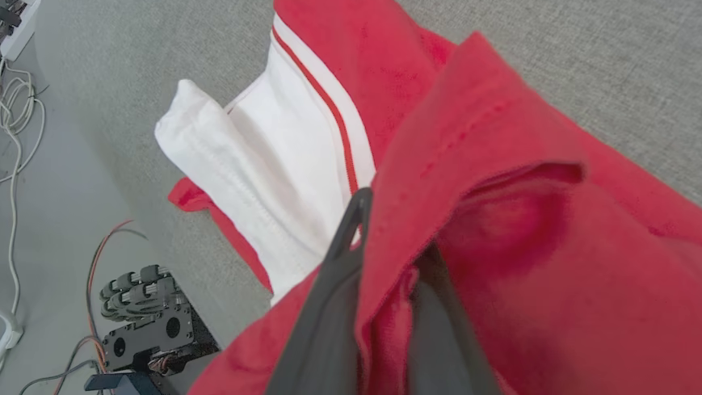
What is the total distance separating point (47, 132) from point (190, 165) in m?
1.309

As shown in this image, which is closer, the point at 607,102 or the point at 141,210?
the point at 607,102

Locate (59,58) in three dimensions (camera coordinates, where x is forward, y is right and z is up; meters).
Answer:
(0.407, -0.305, 0.145)

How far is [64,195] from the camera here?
1.072m

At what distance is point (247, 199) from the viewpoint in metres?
0.188

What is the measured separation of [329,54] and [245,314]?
152 millimetres

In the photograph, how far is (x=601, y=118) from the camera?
14.5 centimetres

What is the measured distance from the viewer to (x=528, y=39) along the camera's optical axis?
0.161 metres

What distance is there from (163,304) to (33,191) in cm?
92.5

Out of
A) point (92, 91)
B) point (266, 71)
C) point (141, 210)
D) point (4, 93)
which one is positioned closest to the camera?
point (266, 71)

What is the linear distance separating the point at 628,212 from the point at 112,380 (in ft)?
2.108

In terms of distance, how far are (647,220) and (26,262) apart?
4.553 ft

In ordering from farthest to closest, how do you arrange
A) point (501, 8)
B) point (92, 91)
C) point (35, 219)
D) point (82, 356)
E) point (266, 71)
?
1. point (35, 219)
2. point (82, 356)
3. point (92, 91)
4. point (266, 71)
5. point (501, 8)

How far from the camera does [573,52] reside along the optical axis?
15.2 centimetres

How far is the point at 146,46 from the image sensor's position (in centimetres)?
31.3

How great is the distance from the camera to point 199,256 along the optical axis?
0.260m

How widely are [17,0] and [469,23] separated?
71.42 inches

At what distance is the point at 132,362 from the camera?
556 millimetres

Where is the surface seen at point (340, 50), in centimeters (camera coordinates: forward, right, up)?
(18.2, -0.5, 6.9)

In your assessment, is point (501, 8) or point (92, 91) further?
point (92, 91)

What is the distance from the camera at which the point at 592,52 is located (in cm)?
14.9

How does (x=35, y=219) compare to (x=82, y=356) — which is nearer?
(x=82, y=356)

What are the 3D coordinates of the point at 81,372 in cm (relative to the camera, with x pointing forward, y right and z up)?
(90.8, -59.2, -38.4)
